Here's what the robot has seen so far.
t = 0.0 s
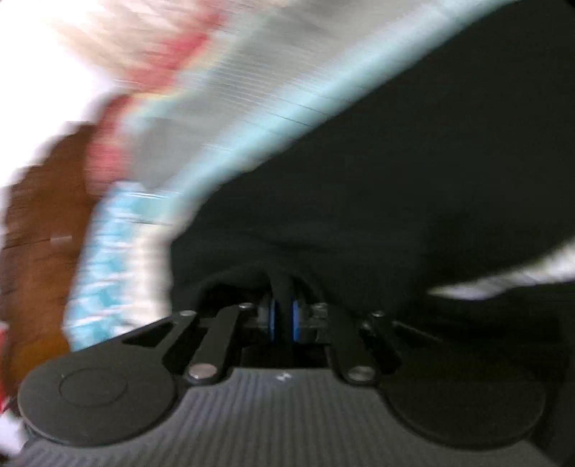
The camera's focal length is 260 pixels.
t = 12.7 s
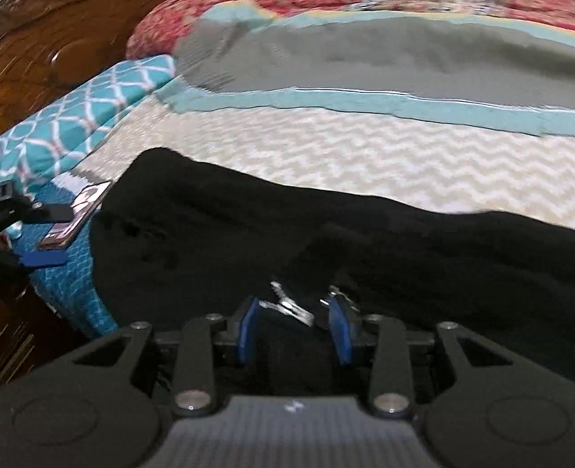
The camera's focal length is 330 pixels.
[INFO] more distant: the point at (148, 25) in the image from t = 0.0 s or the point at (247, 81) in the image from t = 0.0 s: the point at (148, 25) in the image from t = 0.0 s
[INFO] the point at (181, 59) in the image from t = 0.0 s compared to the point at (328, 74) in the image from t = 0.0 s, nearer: the point at (328, 74) in the image from t = 0.0 s
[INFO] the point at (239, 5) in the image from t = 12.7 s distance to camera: 0.805 meters
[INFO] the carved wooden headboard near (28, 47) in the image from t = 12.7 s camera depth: 0.657 meters
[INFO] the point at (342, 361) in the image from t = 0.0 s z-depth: 0.061 meters
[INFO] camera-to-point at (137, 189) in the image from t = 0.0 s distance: 0.758 meters
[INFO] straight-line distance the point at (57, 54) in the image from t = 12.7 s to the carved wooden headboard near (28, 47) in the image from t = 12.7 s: 0.105 meters
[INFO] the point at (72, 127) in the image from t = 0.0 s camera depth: 0.917 meters
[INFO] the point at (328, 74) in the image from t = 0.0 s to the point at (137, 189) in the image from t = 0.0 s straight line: 0.686 meters
